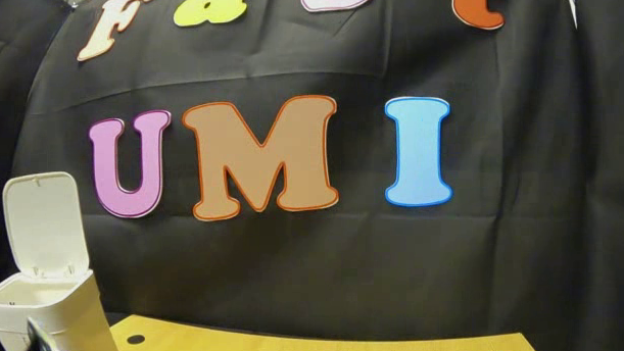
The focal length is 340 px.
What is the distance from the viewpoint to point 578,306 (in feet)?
2.039

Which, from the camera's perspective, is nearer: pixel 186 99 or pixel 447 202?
pixel 447 202

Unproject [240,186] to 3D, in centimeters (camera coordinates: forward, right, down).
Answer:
(80.3, -17.2, 2.3)

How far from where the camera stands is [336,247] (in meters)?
0.763

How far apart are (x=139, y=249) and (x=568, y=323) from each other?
1.239 metres

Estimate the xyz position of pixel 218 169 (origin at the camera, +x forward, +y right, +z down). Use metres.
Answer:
(0.814, -0.232, -0.024)

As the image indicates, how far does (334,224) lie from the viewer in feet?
2.514

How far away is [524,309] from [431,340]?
26.7cm

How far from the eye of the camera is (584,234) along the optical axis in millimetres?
655

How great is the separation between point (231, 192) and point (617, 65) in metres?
1.081

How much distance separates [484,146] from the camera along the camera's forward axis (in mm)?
716

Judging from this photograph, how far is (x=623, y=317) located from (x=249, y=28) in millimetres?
1290

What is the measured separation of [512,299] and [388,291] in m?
0.325

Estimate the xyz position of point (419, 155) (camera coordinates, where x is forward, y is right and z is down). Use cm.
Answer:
(74.2, 24.0, -5.7)

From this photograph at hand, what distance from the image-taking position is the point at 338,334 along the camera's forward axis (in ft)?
2.473

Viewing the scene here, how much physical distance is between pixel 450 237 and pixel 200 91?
2.488 feet

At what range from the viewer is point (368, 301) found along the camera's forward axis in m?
0.744

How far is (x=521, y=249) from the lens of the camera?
0.683m

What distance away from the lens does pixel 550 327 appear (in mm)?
648

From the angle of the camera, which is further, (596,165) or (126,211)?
(126,211)
